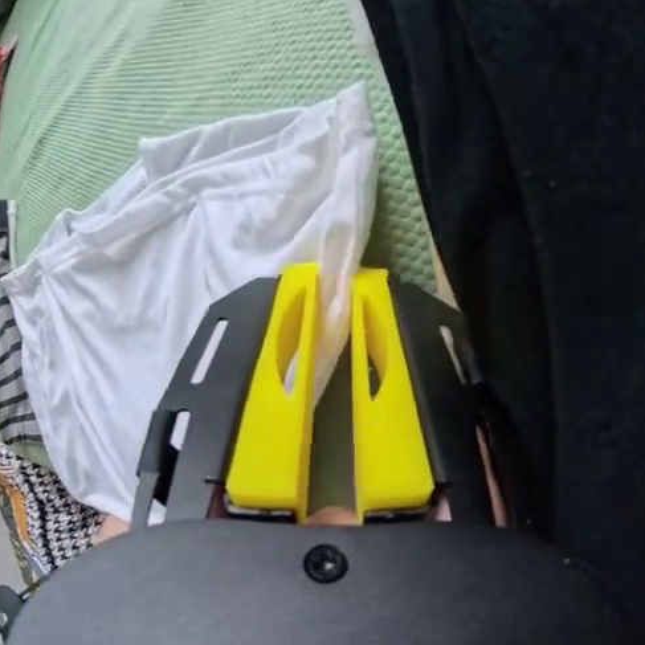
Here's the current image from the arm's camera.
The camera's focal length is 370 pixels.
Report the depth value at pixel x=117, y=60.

281 millimeters

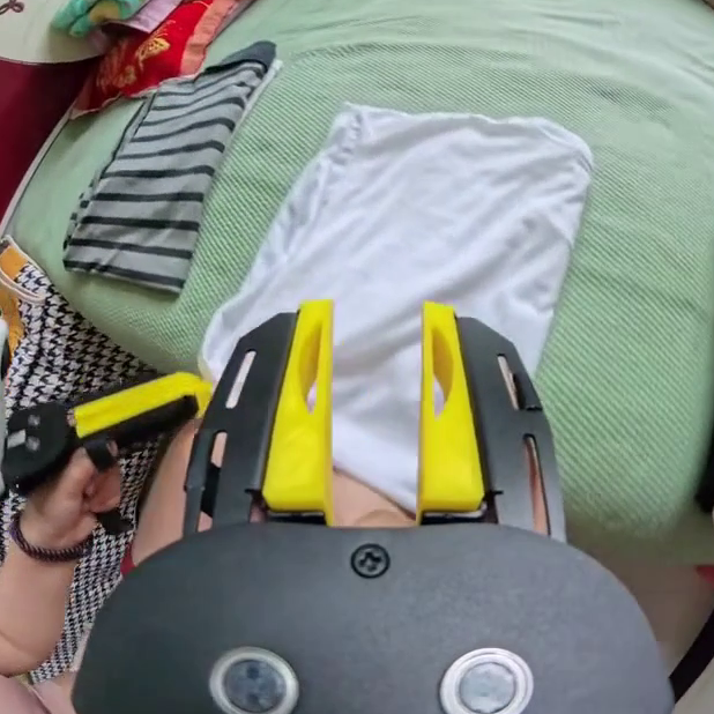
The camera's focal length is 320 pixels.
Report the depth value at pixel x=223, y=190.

331 millimeters

